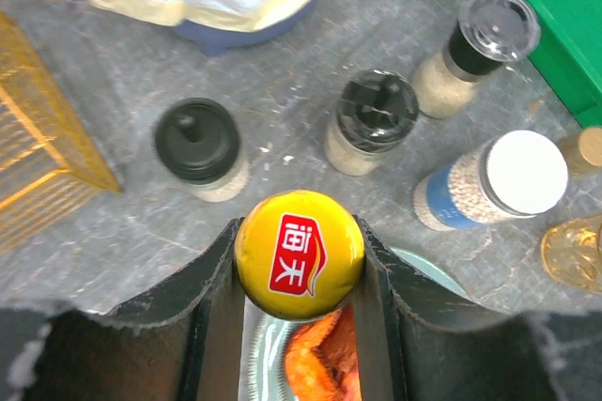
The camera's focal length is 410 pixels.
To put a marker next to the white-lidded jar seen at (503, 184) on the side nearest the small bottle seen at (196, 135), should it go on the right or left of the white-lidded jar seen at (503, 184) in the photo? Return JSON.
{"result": "left"}

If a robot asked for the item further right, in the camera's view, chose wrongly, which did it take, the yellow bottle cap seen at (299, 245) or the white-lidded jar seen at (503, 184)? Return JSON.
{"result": "the yellow bottle cap"}

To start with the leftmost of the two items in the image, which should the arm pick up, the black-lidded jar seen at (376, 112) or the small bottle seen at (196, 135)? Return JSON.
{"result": "the small bottle"}

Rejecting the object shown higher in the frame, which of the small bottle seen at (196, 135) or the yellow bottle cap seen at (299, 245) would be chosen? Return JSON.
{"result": "the yellow bottle cap"}

